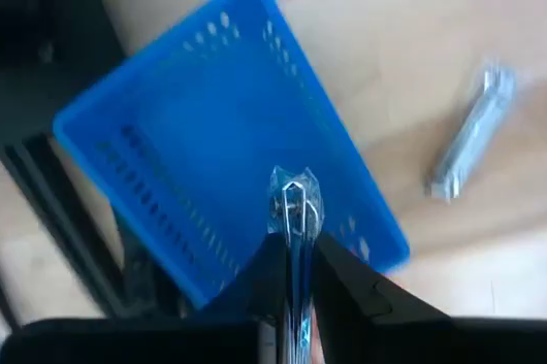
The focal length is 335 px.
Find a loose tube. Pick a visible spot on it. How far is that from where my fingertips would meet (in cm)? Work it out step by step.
Where the fingertips would meet: at (302, 247), depth ~ 11.0 cm
Loose tube: at (471, 130), depth ~ 20.6 cm
Ahead = object depth - fingertip depth = 20.6 - 11.0 = 9.6 cm
Right of the fingertips ~ 11.4 cm
Down from the fingertips ~ -5.5 cm
Total distance = sqrt(ahead**2 + right**2 + down**2) = sqrt(9.6**2 + 11.4**2 + (-5.5)**2) = 15.9 cm
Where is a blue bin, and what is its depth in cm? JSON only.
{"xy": [197, 154], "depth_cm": 21.1}
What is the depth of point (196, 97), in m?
0.20
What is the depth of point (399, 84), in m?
0.20
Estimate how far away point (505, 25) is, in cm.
18.8
